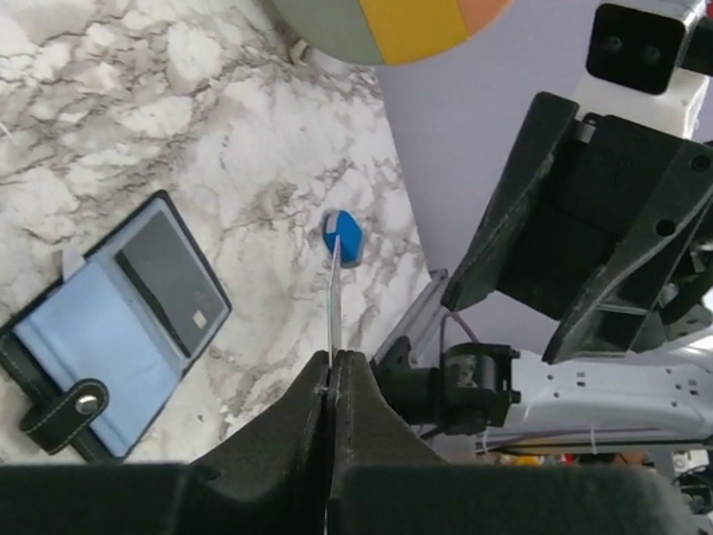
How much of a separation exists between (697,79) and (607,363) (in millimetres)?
357

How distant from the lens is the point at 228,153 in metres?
0.47

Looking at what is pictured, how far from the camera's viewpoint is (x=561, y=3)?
0.71 metres

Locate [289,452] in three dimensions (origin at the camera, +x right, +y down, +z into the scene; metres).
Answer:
(-0.009, 0.026, 0.081)

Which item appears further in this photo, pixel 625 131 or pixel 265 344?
pixel 265 344

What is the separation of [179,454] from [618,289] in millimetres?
282

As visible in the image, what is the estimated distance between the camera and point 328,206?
0.61m

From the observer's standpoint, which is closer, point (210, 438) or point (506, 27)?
point (210, 438)

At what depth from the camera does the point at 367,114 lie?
74.3 centimetres

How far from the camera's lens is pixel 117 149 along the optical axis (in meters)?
0.37

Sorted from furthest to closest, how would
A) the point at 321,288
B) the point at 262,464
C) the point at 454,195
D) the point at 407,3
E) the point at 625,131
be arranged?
the point at 454,195
the point at 321,288
the point at 407,3
the point at 625,131
the point at 262,464

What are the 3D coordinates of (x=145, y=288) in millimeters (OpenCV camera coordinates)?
(-129, 13, 355)

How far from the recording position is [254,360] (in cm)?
45.7

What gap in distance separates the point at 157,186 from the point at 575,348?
28.7 cm

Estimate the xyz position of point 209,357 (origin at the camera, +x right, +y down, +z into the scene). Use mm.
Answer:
(-105, 65, 411)

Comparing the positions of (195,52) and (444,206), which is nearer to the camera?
(195,52)

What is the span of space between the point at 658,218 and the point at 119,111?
317mm

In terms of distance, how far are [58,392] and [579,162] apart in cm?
28.7

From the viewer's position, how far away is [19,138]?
1.011 ft

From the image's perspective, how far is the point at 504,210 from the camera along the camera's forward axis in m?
0.26

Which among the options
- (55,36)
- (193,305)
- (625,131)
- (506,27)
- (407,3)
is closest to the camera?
(625,131)

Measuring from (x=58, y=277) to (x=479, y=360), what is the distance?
0.40 m

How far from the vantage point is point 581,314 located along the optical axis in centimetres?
22.1
